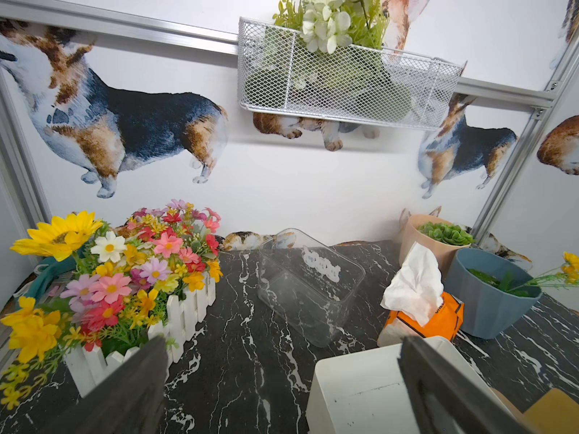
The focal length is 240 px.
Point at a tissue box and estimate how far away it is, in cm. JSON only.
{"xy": [443, 326], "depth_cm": 38.9}
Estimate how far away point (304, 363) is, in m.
0.391
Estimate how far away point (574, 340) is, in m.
0.503
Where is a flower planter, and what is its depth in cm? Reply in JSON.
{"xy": [494, 308], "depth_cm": 42.6}
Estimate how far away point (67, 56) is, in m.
0.399
